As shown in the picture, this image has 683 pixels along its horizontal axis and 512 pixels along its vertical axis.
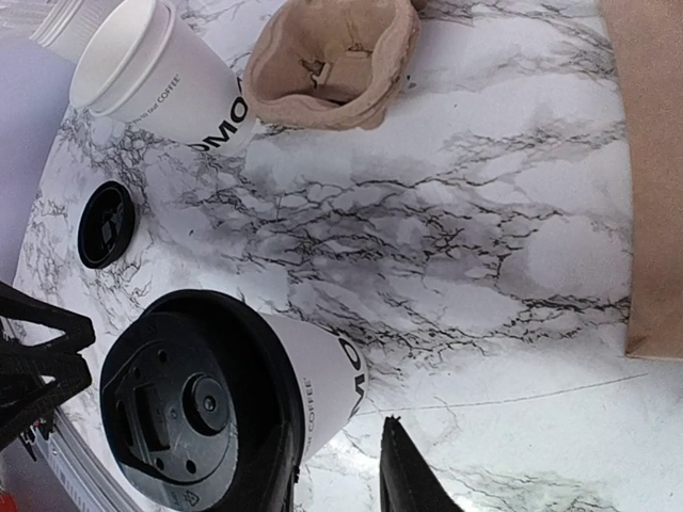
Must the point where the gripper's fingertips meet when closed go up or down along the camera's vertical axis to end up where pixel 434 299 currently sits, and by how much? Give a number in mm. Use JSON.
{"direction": "up", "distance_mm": 27}

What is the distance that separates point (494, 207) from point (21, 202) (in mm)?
713

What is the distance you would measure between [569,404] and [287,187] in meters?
0.220

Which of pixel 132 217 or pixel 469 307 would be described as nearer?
pixel 469 307

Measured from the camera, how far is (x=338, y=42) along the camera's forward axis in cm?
23.0

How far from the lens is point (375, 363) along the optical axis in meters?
0.203

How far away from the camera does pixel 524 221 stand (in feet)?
0.593

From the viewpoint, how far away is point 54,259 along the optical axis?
0.403 m

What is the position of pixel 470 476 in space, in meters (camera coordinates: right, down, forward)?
(0.076, 0.123, 0.168)

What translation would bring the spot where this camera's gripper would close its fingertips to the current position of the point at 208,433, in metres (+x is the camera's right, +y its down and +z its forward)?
(-0.039, 0.003, 0.005)

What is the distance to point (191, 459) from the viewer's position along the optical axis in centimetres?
9.8

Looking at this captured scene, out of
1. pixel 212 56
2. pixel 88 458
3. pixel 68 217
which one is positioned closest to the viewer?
pixel 212 56

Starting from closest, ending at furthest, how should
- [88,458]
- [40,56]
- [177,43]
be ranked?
[177,43] → [88,458] → [40,56]

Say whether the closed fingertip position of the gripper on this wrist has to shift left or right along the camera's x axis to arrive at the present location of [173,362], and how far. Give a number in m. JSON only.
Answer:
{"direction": "left", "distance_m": 0.053}

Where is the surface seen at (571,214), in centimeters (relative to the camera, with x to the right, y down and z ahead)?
(12.9, -2.1, 17.0)

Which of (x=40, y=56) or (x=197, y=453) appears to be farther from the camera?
(x=40, y=56)

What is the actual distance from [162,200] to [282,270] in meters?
0.151

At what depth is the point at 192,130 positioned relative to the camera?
23.5cm

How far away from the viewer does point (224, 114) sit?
0.792 ft

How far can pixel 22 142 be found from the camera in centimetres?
46.3

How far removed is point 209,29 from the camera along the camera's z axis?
0.333 m

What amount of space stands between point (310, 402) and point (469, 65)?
0.217 meters

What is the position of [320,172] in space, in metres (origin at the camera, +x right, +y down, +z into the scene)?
(-0.008, -0.053, 0.240)

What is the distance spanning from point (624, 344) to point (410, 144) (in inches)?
6.69

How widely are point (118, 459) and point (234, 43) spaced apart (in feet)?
1.132

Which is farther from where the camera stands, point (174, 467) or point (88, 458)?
point (88, 458)

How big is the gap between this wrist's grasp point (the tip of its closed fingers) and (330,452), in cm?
13.1
